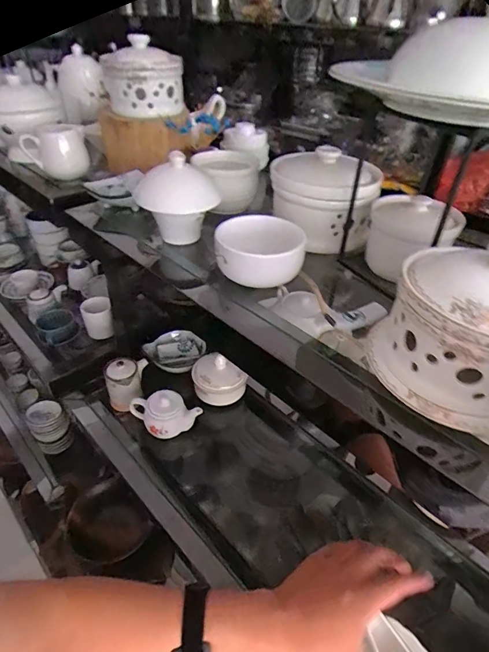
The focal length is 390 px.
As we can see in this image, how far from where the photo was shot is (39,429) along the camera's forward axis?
1032mm

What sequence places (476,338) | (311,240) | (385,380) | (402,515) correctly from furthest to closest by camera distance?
(402,515) → (311,240) → (385,380) → (476,338)

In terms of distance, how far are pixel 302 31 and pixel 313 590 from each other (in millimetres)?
1948

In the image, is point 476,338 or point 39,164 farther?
point 39,164

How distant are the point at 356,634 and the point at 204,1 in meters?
1.84

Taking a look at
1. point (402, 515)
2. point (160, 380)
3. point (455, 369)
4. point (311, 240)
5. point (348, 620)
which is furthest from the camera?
point (160, 380)

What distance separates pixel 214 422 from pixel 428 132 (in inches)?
54.44

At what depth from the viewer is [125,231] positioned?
631 millimetres

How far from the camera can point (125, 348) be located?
3.069 feet

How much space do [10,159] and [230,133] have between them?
0.50 metres

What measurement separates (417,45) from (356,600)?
0.52 metres

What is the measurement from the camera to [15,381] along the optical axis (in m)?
1.24

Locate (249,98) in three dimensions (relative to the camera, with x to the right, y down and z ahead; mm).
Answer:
(24, -985, 1698)

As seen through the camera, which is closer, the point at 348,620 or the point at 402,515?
the point at 348,620

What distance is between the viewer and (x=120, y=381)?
0.70 m

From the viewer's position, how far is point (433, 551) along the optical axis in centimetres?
62.9

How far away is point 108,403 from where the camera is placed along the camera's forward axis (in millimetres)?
745

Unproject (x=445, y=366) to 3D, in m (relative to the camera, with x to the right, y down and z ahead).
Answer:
(0.144, 0.029, 0.280)

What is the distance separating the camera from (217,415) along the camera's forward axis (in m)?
0.77

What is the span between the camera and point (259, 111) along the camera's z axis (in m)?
1.78

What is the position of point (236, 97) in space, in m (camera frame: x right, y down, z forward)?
(-0.033, -0.968, 1.665)

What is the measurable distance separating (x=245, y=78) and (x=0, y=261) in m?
1.21

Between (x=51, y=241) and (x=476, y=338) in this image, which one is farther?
(x=51, y=241)
